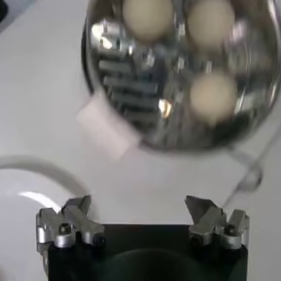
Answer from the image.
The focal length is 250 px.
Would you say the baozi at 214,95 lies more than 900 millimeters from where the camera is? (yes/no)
No.
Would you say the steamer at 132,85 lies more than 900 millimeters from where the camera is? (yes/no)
No.
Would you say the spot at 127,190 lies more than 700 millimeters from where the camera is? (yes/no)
No.
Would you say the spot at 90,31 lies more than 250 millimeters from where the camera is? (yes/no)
Yes.
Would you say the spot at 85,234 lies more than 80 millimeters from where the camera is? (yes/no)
Yes.
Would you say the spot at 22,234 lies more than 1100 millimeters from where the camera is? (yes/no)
No.
